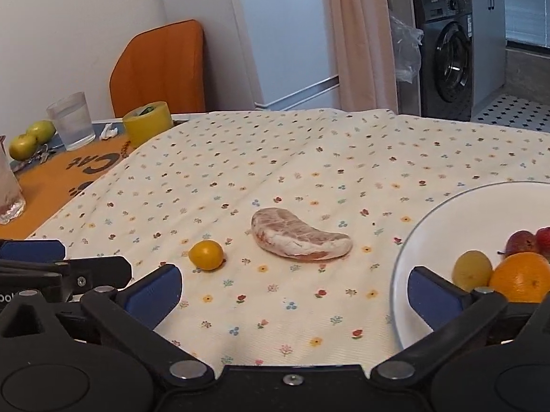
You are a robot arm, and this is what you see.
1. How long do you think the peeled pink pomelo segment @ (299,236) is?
Approx. 78 millimetres.
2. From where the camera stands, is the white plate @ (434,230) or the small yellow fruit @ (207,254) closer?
The white plate.
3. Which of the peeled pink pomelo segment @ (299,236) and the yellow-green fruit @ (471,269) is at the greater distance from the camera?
The peeled pink pomelo segment.
